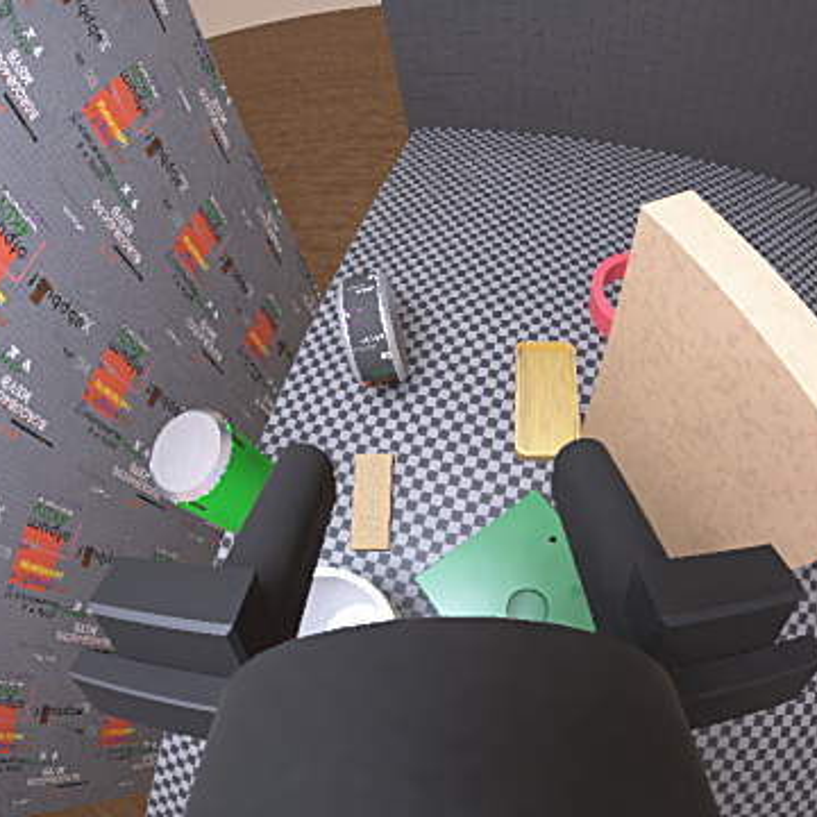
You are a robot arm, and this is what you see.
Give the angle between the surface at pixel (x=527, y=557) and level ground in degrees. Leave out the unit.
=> 0
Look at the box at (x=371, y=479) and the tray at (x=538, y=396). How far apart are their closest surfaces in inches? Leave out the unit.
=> 3.4
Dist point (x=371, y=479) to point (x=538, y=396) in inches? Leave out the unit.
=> 5.5
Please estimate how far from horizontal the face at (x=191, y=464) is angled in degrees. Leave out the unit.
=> 0
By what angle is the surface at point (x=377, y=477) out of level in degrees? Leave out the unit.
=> 1
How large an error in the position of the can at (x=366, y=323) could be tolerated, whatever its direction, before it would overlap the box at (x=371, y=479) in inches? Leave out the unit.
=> 1.9
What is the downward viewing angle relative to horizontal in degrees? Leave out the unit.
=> 61
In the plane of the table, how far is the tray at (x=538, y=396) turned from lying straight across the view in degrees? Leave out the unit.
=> 84
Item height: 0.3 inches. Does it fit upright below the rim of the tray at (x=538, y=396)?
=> yes
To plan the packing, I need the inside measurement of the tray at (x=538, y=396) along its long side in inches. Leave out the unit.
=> 3.5
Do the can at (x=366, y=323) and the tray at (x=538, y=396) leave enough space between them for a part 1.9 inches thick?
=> yes
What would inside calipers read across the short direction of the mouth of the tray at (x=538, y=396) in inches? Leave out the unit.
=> 1.6
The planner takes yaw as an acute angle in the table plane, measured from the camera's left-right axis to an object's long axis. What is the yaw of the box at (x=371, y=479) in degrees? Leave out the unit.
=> 88
